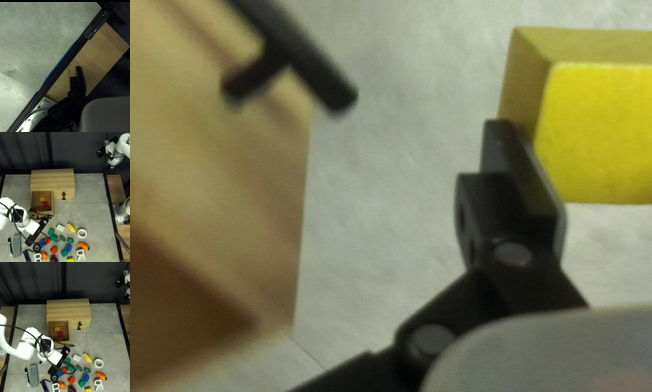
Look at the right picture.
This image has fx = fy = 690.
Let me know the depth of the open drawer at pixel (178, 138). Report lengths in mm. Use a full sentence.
Looking through the camera, the open drawer at pixel (178, 138) is about 182 mm away.
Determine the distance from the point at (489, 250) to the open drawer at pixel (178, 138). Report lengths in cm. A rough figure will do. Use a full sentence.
The estimated distance from the open drawer at pixel (178, 138) to the point at (489, 250) is 10 cm.
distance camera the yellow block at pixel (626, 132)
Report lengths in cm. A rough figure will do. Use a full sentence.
The camera is separated from the yellow block at pixel (626, 132) by 14 cm.
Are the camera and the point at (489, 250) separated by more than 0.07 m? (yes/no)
Yes
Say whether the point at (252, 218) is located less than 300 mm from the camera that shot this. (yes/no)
Yes
